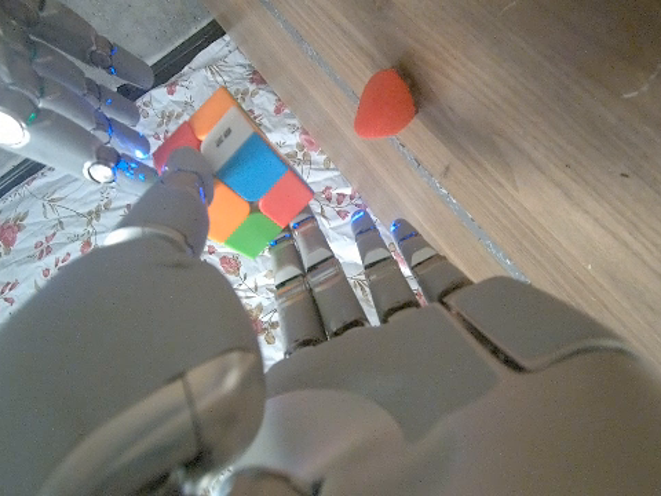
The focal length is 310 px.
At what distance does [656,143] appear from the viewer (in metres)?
0.110

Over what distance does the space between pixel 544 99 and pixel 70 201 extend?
86.4cm

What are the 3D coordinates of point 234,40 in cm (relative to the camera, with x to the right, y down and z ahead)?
(-20.3, -40.7, 67.8)

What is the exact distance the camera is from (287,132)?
0.640 meters

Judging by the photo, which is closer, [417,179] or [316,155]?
[417,179]

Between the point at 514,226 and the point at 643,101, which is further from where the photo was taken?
the point at 514,226

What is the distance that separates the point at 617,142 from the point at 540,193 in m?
0.055

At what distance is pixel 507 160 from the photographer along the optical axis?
182 mm

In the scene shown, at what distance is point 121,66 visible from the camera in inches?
7.19

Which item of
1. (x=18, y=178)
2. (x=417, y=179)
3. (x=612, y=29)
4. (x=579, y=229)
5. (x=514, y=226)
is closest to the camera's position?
(x=612, y=29)

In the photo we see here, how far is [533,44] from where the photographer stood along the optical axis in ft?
0.419

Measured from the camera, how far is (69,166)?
13.5 cm

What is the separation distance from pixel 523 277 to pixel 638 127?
155mm

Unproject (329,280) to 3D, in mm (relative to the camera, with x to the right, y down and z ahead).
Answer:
(0, 12, 127)

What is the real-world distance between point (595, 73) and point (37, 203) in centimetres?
95.5

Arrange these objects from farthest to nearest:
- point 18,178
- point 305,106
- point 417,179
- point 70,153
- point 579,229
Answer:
point 18,178 > point 305,106 > point 417,179 > point 579,229 > point 70,153

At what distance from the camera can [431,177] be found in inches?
11.02

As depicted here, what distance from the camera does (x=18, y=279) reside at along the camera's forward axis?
0.661m

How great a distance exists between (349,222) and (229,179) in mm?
437

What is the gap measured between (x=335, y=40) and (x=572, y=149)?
8.60 inches

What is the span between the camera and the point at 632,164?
0.398 ft

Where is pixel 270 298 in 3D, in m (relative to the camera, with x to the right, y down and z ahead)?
(-0.107, 0.084, 0.562)

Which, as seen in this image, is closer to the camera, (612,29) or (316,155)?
(612,29)
